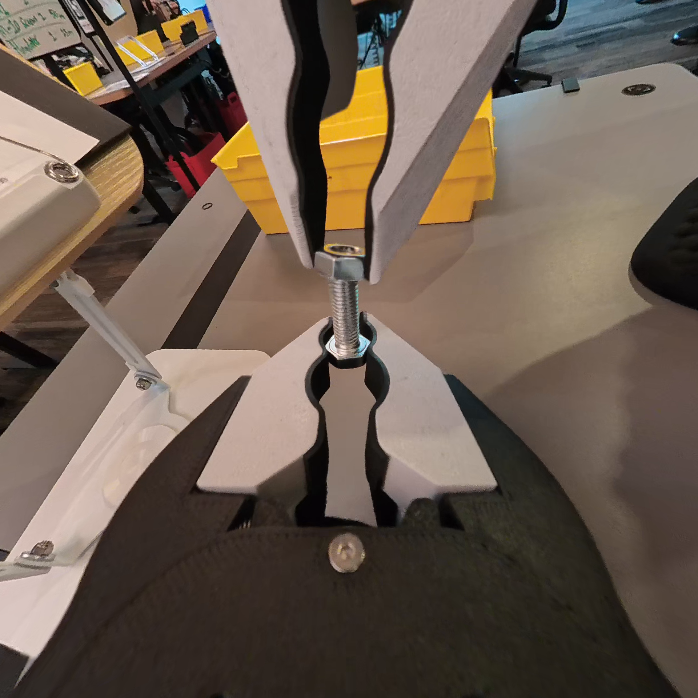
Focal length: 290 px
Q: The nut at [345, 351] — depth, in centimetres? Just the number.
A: 11.1
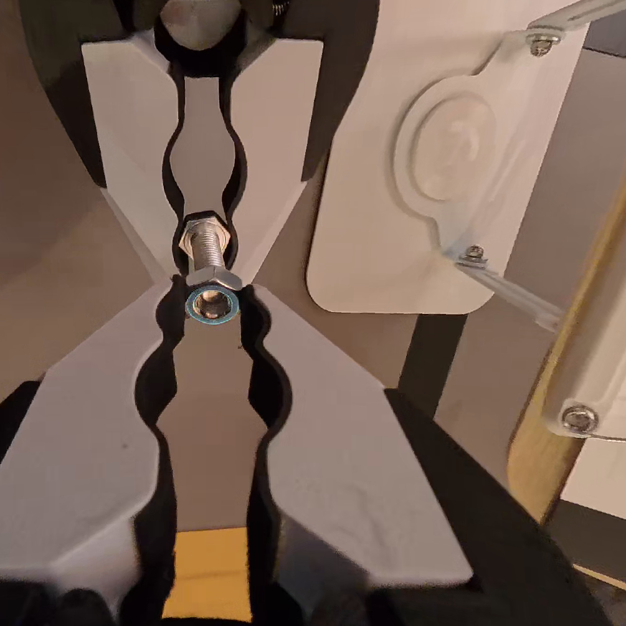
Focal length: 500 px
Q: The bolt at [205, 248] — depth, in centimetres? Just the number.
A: 16.3
